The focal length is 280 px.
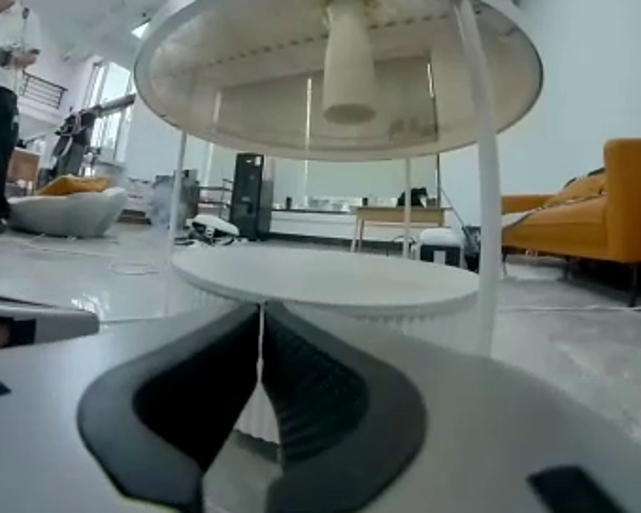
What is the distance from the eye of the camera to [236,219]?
318.7 centimetres

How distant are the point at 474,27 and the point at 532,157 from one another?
10.981 feet

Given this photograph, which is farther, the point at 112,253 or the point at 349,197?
the point at 349,197

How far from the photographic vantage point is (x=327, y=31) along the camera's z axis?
200 millimetres

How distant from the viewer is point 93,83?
528.2cm

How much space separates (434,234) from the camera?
1.661m

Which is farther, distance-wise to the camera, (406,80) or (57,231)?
(57,231)

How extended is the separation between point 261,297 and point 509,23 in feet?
1.024

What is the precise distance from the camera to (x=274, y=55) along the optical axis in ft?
0.789

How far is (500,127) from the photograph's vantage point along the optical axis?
422 millimetres

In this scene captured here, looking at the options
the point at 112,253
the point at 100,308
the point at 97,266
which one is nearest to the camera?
the point at 100,308

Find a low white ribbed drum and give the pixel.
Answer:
(325, 293)

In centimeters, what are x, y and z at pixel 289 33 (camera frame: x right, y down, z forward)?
(-2.2, -19.8, 20.0)

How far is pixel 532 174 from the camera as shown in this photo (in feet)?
8.612

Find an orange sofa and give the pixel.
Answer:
(626,198)

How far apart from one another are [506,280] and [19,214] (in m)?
2.765

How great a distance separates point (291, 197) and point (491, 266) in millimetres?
3761

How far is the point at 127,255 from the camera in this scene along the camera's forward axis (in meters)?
1.311

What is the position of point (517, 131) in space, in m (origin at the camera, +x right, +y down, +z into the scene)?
(2.244, -1.216, 2.704)
